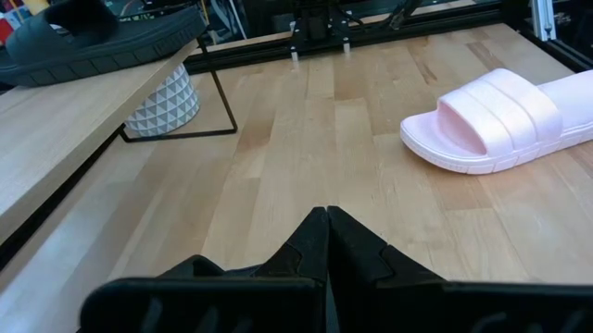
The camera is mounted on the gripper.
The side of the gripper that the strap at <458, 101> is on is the right.
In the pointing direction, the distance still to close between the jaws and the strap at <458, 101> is 9 in.
